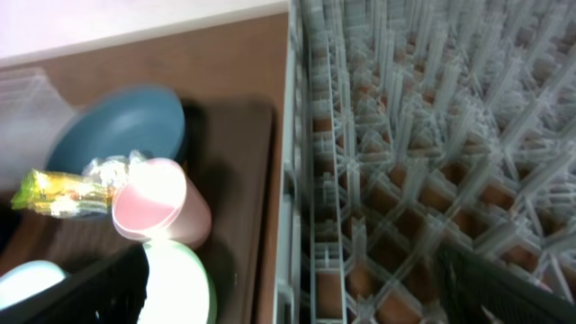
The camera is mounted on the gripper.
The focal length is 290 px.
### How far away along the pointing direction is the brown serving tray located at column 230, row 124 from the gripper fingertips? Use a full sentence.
In the pointing direction, the distance still to close between the jaws and the brown serving tray is 32.6cm.

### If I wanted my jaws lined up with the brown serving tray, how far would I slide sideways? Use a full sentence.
I need to move sideways to line up with the brown serving tray, and the move is 8.0cm left.

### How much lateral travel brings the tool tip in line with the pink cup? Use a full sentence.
To line the gripper up with the pink cup, it needs to move 13.2cm left.

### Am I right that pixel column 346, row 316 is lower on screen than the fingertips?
Yes.

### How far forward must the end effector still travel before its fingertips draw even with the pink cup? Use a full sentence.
The gripper's remaining advance to be level with the pink cup is 18.4cm.

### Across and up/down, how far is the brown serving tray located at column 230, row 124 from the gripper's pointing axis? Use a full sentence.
The in-plane displacement from the gripper axis to the brown serving tray located at column 230, row 124 amounts to 8.0cm left and 5.5cm down.

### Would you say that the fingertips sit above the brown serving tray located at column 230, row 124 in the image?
No.

